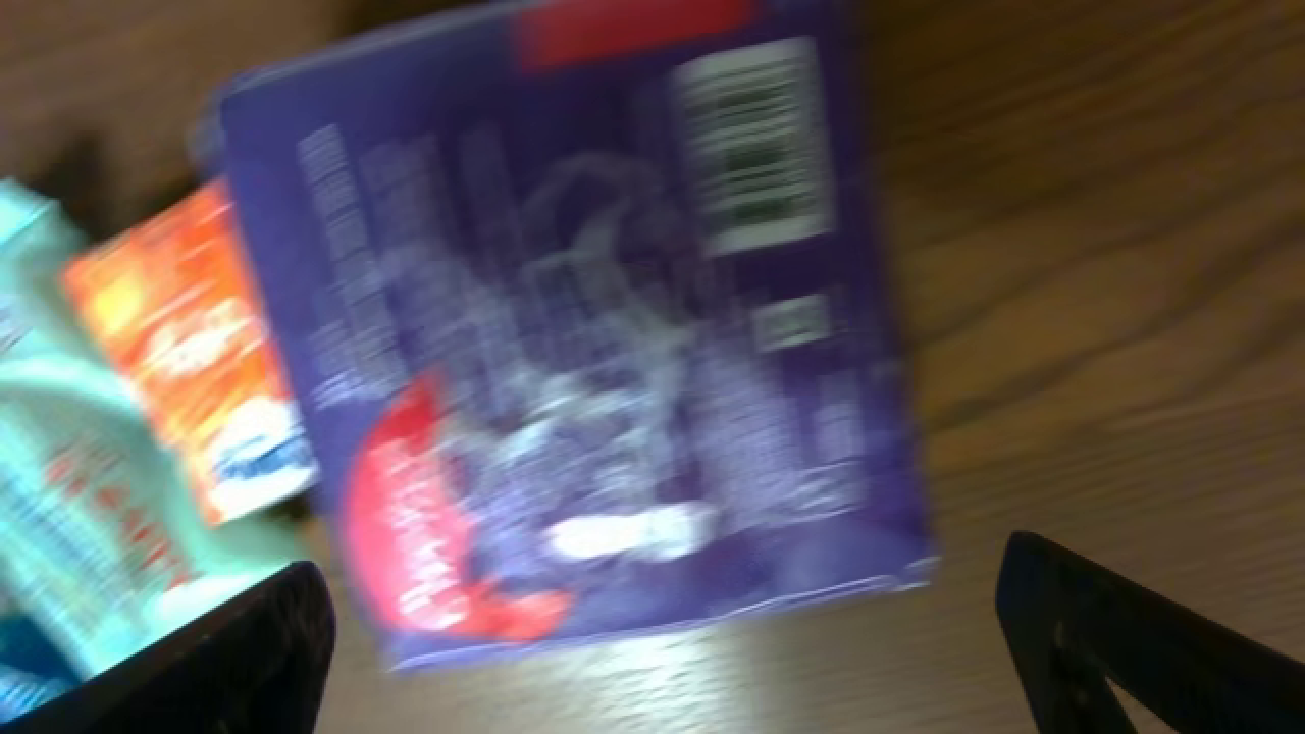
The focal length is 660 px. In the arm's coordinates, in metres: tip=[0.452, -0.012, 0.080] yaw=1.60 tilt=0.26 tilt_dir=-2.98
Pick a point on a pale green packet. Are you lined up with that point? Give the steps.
Pale green packet: pixel (119, 567)
Where the gripper would land: (659, 438)
Error right in the image ~ -0.135 m
Error up in the image ~ -0.029 m
Image right, in the arm's axes = (cos(yaw), sin(yaw)) = (cos(1.60), sin(1.60)) = (-0.029, 1.000)
Image up, in the arm's axes = (-sin(yaw), cos(yaw)) = (-1.000, -0.029)
Move = error right * image right + error up * image up = -0.135 * (-0.029, 1.000) + (-0.029) * (-1.000, -0.029) = (0.033, -0.134) m
Goal = tip + move = (0.452, -0.012) + (0.033, -0.134) = (0.485, -0.146) m
Distance to move = sqrt(0.033**2 + (-0.134)**2) = 0.138 m
Lined up (within 0.02 m)? 0.138 >= 0.02, so no
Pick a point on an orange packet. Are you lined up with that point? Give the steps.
Orange packet: pixel (160, 286)
Where the gripper would land: (659, 438)
Error right in the image ~ -0.114 m
Error up in the image ~ 0.041 m
Image right, in the arm's axes = (cos(yaw), sin(yaw)) = (cos(1.60), sin(1.60)) = (-0.029, 1.000)
Image up, in the arm's axes = (-sin(yaw), cos(yaw)) = (-1.000, -0.029)
Move = error right * image right + error up * image up = -0.114 * (-0.029, 1.000) + 0.041 * (-1.000, -0.029) = (-0.038, -0.115) m
Goal = tip + move = (0.452, -0.012) + (-0.038, -0.115) = (0.414, -0.127) m
Distance to move = sqrt((-0.038)**2 + (-0.115)**2) = 0.121 m
Lined up (within 0.02 m)? 0.121 >= 0.02, so no
